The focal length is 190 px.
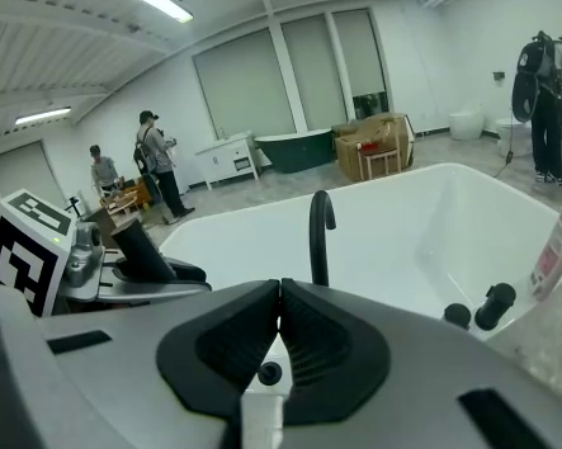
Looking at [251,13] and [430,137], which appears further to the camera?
[430,137]

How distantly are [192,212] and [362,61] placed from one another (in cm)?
395.6

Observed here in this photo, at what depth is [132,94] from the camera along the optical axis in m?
2.854

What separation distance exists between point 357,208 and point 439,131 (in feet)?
12.719

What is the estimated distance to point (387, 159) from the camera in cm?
191.3

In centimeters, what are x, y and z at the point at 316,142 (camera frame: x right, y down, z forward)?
(56.3, -127.3, 277.4)

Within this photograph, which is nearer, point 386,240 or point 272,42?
point 386,240

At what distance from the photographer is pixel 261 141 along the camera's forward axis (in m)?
2.859

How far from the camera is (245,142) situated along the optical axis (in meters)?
2.947

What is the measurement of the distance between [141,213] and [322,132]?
3.696m

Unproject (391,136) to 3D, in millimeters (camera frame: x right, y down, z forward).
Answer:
(1224, -926, 1759)

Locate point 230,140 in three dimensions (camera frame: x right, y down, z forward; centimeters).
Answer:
(-88.5, -141.9, 299.0)

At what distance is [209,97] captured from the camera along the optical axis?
2988 mm

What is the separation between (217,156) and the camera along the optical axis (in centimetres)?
311.7

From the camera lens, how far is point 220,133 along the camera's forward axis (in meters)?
3.385

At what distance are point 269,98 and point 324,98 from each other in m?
1.014

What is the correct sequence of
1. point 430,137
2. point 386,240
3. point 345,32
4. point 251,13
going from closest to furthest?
point 386,240 < point 251,13 < point 345,32 < point 430,137

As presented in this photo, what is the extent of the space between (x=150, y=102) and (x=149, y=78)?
0.507 meters

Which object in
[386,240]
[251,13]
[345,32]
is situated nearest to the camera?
[386,240]

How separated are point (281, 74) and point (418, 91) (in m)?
2.626

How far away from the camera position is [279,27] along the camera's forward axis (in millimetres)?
2184

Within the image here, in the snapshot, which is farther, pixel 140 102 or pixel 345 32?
pixel 140 102

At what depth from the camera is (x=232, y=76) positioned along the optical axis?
2.767 meters
